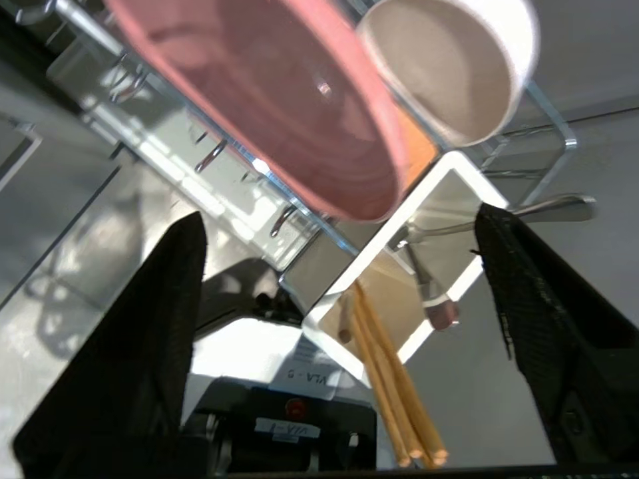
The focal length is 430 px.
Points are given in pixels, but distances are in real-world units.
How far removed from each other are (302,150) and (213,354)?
431 millimetres

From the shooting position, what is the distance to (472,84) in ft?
0.952

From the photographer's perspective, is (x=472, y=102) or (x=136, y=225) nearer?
(x=472, y=102)

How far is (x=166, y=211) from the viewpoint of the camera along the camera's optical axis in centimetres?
80.8

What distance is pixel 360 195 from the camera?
0.883 ft

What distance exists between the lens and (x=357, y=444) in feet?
2.228

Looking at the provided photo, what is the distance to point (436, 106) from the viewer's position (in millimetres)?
316

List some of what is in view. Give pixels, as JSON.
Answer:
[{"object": "plate", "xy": [273, 100]}]

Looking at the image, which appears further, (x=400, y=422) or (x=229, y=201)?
(x=229, y=201)

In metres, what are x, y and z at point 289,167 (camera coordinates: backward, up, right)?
(-0.296, 0.049, -0.020)

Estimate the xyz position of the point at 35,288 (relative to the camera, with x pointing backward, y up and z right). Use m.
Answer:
(-0.775, -0.089, -0.518)

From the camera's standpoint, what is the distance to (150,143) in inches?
26.25

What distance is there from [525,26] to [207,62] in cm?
19.6

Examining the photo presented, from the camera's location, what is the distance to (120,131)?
2.145 feet

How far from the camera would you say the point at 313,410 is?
657 mm

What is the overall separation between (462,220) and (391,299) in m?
0.085

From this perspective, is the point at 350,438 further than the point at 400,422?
Yes

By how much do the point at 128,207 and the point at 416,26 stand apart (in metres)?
0.658
